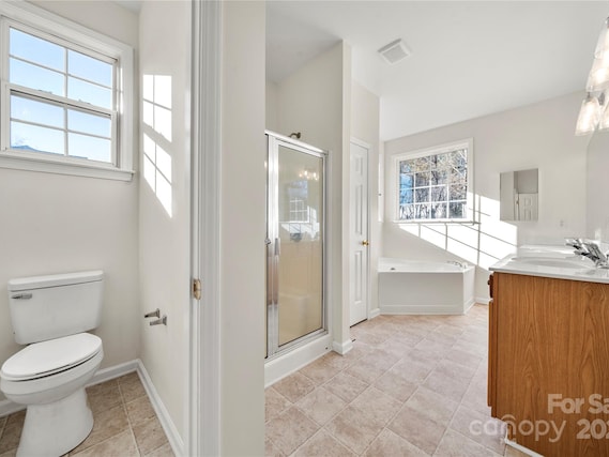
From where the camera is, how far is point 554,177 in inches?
113

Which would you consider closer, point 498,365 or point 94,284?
point 498,365

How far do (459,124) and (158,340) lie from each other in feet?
14.8

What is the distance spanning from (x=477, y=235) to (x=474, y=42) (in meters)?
2.50

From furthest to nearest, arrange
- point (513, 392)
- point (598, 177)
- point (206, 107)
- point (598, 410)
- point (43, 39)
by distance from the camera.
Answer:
1. point (598, 177)
2. point (43, 39)
3. point (513, 392)
4. point (598, 410)
5. point (206, 107)

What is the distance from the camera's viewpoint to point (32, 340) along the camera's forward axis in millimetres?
1531

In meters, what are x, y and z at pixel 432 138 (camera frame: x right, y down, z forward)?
(2.15, -1.49, 3.93)

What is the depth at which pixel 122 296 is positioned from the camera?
76.4 inches

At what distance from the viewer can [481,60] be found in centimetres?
225

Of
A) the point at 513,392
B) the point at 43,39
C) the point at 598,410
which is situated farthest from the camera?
the point at 43,39

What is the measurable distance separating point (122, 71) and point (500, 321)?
121 inches

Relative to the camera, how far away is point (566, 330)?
3.48 ft

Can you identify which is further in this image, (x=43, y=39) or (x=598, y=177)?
(x=598, y=177)

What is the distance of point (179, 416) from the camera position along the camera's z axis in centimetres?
123

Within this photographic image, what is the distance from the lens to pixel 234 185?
2.90ft

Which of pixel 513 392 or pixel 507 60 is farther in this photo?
pixel 507 60

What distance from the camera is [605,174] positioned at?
193cm

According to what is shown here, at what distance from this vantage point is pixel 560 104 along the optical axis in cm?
283

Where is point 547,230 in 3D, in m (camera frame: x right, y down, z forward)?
(3.09, 0.03, 2.93)

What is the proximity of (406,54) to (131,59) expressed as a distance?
2325 millimetres

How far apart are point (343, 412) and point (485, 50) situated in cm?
313

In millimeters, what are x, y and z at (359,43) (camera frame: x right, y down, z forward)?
(497, -1651, 2150)

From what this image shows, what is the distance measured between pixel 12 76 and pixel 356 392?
3.03 metres
